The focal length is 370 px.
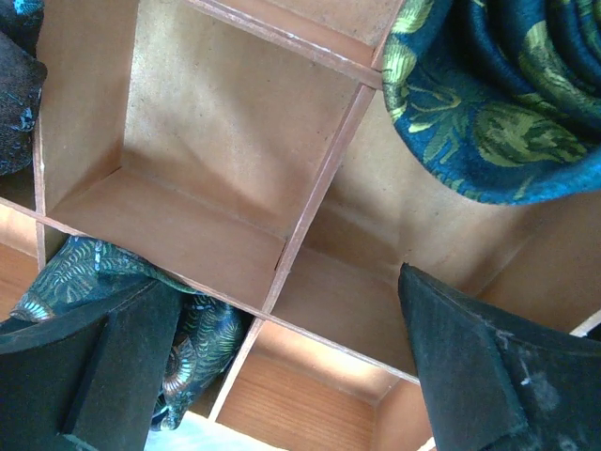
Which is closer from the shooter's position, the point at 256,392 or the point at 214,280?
the point at 214,280

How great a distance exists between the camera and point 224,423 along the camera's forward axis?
17.0 cm

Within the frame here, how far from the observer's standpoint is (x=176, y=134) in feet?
0.474

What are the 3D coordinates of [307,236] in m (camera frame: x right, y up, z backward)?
(0.005, -0.003, -0.157)

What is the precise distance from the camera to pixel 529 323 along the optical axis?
87 millimetres

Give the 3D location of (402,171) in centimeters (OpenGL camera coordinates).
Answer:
(3.9, 2.1, -13.5)

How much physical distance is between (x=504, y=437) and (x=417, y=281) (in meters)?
0.058

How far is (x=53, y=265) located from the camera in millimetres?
125

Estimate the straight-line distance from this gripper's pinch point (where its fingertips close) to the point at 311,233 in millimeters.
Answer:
20

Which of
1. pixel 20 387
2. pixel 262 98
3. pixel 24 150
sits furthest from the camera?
pixel 262 98

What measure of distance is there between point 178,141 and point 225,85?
3.1 cm

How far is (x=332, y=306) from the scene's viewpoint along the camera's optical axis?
0.140 m

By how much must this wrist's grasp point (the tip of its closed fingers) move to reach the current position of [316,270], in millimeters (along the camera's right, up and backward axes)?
(11, 1, -2)

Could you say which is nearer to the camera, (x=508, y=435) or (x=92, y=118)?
(x=508, y=435)

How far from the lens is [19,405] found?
62mm

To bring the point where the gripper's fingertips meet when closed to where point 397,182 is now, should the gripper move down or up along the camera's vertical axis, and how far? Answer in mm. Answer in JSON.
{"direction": "up", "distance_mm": 35}

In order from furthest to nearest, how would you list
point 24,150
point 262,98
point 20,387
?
point 262,98
point 24,150
point 20,387

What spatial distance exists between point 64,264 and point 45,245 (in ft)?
0.058

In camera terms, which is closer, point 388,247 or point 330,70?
point 330,70

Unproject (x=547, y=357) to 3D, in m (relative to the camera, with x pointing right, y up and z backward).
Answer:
(0.043, -0.022, -0.062)

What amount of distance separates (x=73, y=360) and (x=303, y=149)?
0.096 m

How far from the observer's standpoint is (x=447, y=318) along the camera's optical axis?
4.07 inches

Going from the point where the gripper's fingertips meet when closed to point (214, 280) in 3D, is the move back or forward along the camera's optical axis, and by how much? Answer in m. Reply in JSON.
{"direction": "back", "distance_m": 0.020}

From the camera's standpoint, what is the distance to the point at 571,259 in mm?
114

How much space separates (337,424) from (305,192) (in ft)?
0.406

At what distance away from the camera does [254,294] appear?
130mm

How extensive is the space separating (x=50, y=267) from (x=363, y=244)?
11.6 centimetres
